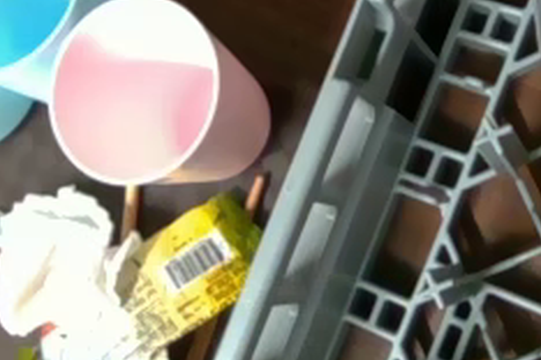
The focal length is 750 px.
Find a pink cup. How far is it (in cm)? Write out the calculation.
Pixel: (160, 116)
Edges: (54, 90), (262, 90)
Size in the image = 262 − 54 = 208 px
Real size ≈ 8.6 cm
Distance = focal length × real size ÷ size in the image = 750 × 8.6 ÷ 208 = 31.0 cm
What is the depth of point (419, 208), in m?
0.334
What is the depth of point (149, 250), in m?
0.337
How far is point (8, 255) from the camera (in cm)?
35.8
